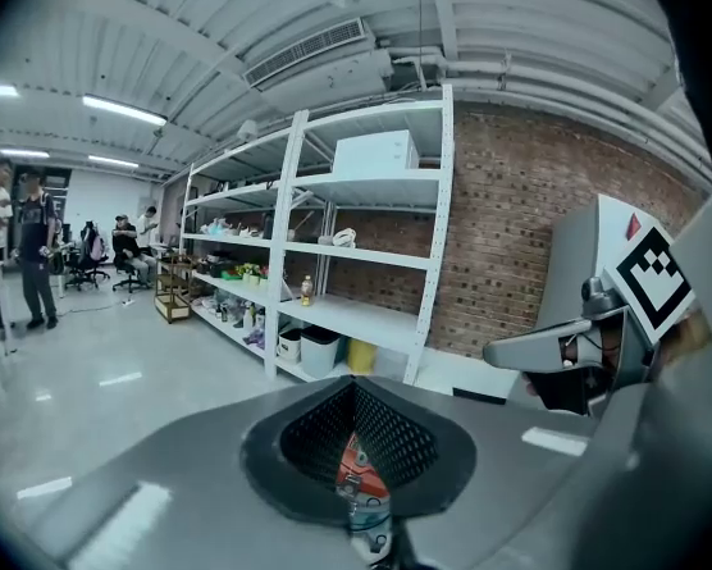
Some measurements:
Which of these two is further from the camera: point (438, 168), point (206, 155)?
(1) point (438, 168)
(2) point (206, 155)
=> 2
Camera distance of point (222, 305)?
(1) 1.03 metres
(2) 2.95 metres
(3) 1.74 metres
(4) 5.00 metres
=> 3
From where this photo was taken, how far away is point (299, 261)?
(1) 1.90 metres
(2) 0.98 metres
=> 1
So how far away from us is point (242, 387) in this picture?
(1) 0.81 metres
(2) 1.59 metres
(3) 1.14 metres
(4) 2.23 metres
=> 3
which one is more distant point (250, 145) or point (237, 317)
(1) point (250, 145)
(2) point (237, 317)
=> 2
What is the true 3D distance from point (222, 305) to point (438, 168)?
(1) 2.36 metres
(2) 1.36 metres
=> 1
